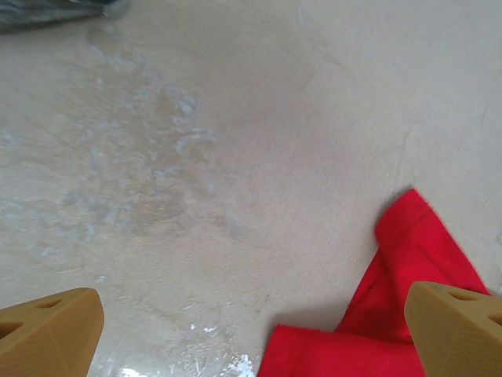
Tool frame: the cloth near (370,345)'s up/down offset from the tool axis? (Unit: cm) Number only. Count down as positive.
9.4

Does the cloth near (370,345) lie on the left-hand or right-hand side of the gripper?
right

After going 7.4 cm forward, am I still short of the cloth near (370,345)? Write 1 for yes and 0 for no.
0

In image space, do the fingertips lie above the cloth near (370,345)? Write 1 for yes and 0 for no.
1

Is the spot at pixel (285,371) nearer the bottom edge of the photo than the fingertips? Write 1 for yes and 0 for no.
1

